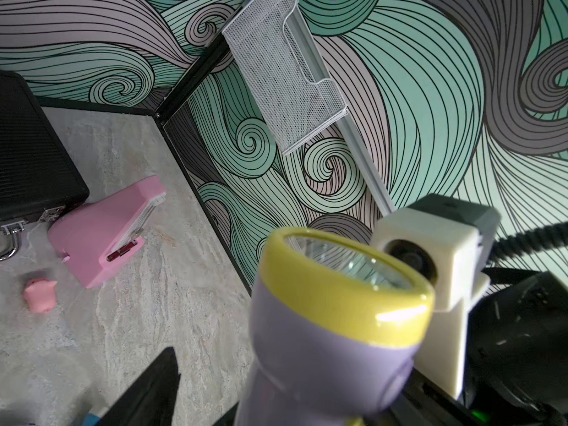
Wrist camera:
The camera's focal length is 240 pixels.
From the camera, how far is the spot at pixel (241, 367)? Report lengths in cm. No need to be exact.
54
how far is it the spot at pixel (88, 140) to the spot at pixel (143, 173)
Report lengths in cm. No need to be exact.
12
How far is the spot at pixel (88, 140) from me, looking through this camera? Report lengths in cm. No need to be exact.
44
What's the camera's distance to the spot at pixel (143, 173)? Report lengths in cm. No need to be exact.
53
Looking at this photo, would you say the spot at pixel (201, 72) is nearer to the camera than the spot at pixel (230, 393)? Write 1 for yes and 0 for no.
0
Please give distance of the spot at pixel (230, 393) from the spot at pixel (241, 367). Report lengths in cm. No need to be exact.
6
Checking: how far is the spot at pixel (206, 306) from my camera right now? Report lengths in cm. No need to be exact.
53
